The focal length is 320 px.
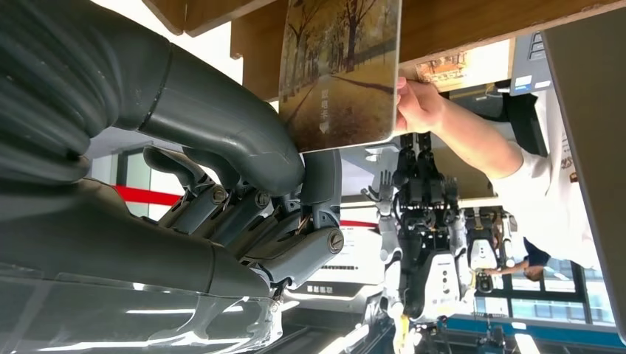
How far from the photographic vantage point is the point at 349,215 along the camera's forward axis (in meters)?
7.504
